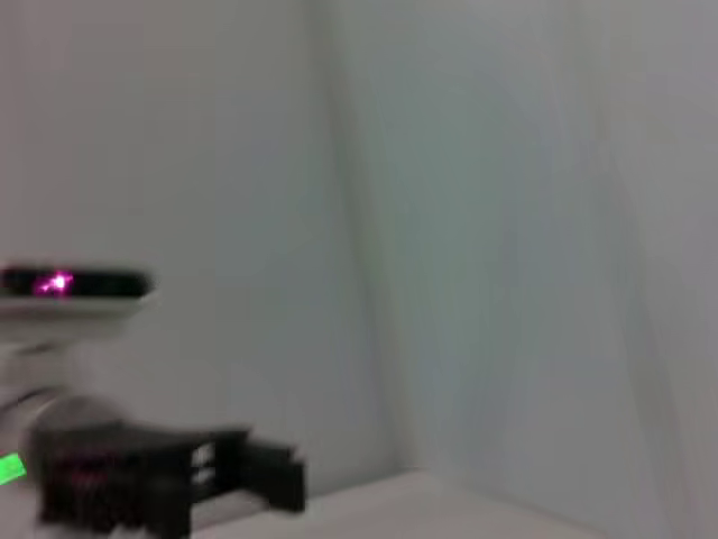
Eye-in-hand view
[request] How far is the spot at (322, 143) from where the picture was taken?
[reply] It's 0.831 metres away.
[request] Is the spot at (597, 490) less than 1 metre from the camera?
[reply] yes
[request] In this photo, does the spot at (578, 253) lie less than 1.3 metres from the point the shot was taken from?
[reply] yes
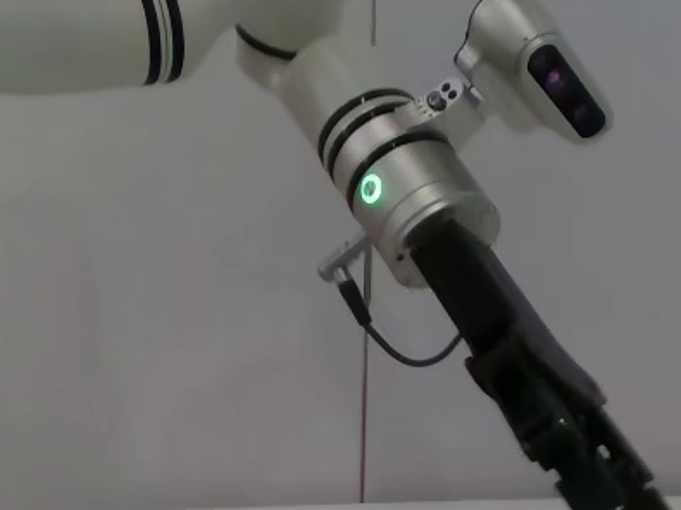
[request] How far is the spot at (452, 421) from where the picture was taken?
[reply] It's 0.781 metres away.
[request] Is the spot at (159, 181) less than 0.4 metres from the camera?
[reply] no
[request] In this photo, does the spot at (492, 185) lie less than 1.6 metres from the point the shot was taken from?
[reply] yes
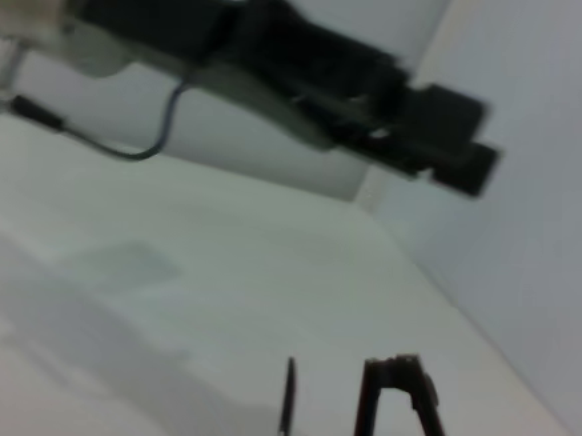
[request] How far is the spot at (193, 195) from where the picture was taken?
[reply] It's 0.620 metres away.
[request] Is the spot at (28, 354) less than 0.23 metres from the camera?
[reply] no
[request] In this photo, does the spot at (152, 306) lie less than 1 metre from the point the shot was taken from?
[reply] yes
